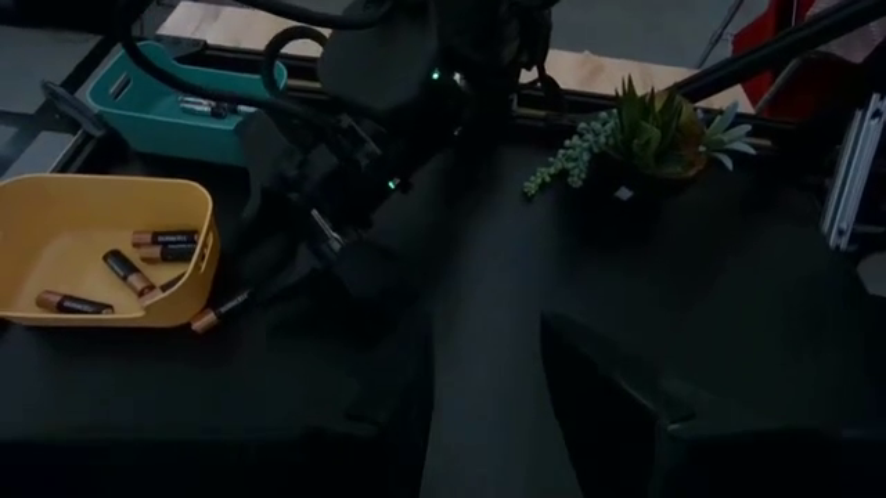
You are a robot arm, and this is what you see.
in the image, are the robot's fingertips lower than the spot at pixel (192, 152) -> Yes.
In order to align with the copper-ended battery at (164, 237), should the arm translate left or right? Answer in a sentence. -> With the gripper as reference, the copper-ended battery at (164, 237) sits to the left.
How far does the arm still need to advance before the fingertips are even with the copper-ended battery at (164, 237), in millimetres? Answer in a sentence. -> The forward offset of the copper-ended battery at (164, 237) from the gripper's fingertips along the gripper's pointing direction is 245 millimetres.
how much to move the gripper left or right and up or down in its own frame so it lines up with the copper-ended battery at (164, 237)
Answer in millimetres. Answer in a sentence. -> To center the copper-ended battery at (164, 237) on the tool axis, the gripper moves 239 millimetres to the left and 55 millimetres down.
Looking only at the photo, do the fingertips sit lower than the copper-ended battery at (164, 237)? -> Yes.
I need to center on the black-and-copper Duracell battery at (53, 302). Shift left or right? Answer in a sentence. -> The lateral correction needed for the black-and-copper Duracell battery at (53, 302) is to the left.
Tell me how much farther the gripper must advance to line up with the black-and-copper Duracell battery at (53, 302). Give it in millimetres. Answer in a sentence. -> The along-axis distance from the fingertips to the black-and-copper Duracell battery at (53, 302) works out to 193 millimetres.
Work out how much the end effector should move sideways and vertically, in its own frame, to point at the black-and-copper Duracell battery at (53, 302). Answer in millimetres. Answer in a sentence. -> Aligning the claw with the black-and-copper Duracell battery at (53, 302) in the end effector's frame takes 296 millimetres to the left and 88 millimetres down.
